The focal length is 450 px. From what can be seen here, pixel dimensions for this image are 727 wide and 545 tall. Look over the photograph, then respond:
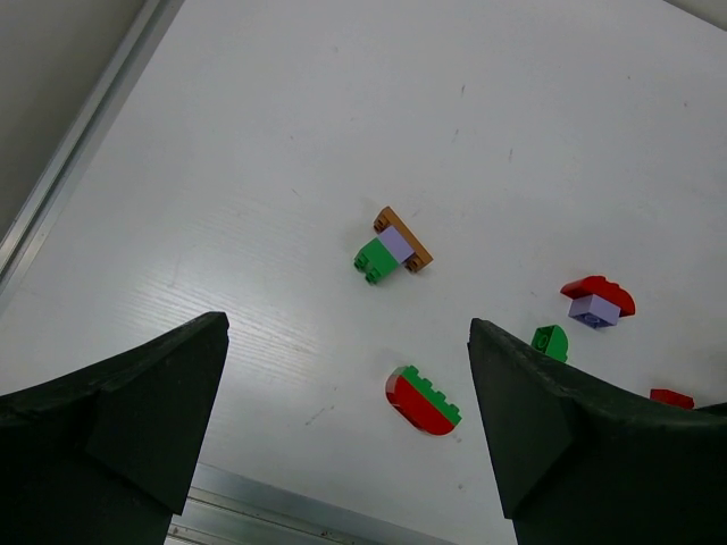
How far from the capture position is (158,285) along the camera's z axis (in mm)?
375

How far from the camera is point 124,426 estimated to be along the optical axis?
8.8 cm

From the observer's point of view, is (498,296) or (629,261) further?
(629,261)

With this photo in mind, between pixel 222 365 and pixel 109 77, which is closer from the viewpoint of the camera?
pixel 222 365

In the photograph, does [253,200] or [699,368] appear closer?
[253,200]

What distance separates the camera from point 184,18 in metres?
0.434

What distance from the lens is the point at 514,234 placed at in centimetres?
45.5

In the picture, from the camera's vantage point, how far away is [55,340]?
0.351 meters

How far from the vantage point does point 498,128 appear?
48.0 cm

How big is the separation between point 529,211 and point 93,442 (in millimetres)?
456

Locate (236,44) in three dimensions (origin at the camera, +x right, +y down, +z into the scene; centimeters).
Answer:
(-12.6, -23.0, 44.0)

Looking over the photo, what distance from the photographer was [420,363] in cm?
40.6

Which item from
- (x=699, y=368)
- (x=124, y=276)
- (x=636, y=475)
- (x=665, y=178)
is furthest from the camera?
(x=665, y=178)

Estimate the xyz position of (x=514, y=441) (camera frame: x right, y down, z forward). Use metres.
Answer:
(0.035, 0.039, 0.104)

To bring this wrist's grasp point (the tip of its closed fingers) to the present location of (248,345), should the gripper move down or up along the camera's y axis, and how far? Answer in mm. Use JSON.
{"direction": "down", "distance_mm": 42}

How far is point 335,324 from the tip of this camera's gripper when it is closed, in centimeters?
25.1

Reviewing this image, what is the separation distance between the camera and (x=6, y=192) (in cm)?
38.3

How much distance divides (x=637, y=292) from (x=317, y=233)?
343 mm

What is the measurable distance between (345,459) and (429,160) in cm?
29.5

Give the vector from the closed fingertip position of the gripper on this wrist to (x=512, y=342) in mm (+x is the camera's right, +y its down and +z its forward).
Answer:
(45, 1, -33)

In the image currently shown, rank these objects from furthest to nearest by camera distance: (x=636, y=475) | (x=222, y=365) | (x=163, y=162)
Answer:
(x=163, y=162) > (x=222, y=365) > (x=636, y=475)

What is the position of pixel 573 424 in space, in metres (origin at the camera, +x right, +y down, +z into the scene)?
(0.035, 0.025, 0.075)

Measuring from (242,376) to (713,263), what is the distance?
1.713ft

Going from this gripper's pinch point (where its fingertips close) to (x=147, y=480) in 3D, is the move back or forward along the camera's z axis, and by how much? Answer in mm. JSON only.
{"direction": "back", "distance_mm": 52}

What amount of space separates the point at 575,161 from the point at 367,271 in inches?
10.89

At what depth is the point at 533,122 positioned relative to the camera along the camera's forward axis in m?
0.491

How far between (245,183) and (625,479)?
395 millimetres
